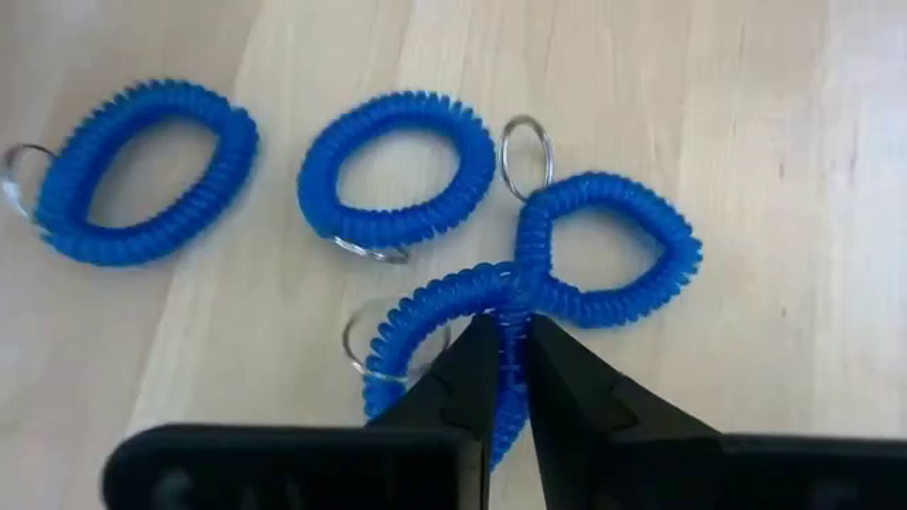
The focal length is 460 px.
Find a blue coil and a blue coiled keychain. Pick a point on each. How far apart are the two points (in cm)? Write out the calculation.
Blue coil: at (152, 101), depth ≈ 12.4 cm
Blue coiled keychain: at (508, 289), depth ≈ 10.5 cm
Offset across the image ≈ 10.7 cm
Depth offset = 12.4 - 10.5 = 1.9 cm
Distance = sqrt(offset across the image^2 + depth offset^2) = sqrt(10.7^2 + 1.9^2) = 10.9 cm
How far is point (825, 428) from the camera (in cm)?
13.0
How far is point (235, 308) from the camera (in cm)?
12.3
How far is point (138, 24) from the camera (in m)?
0.137
